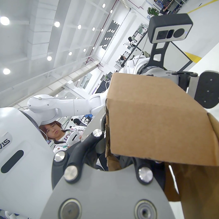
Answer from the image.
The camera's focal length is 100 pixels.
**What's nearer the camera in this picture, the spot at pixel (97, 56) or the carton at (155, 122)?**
The carton at (155, 122)

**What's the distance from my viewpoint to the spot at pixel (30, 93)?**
4.52 m

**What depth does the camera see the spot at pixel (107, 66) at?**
5.83 m

